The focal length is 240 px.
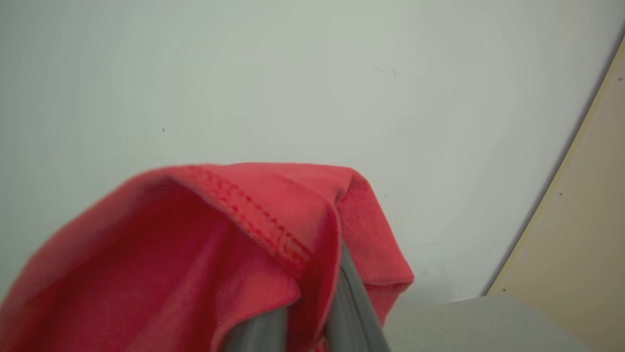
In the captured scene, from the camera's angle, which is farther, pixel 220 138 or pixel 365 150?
pixel 365 150

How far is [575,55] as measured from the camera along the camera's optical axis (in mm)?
555

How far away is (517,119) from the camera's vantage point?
590 mm

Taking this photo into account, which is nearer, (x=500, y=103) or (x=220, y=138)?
(x=220, y=138)

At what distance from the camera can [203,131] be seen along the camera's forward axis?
0.435 meters

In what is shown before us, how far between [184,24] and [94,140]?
24.0cm

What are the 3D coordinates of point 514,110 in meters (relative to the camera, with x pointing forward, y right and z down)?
(0.577, 0.501, -0.211)

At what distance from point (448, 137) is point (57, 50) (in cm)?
74.2

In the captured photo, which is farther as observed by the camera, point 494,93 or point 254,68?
point 494,93

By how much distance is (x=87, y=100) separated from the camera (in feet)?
1.192

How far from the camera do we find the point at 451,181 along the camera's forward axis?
613mm

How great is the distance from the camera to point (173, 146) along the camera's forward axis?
0.428 metres

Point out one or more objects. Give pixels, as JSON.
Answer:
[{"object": "red garment", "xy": [170, 253]}]

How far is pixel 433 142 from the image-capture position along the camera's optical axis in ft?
1.826

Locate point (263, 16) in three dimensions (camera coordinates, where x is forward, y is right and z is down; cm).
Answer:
(39.8, -8.3, -30.2)

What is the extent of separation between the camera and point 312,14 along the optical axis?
0.419 m

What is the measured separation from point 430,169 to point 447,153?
5.5 centimetres

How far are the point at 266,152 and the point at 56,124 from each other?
1.114 ft
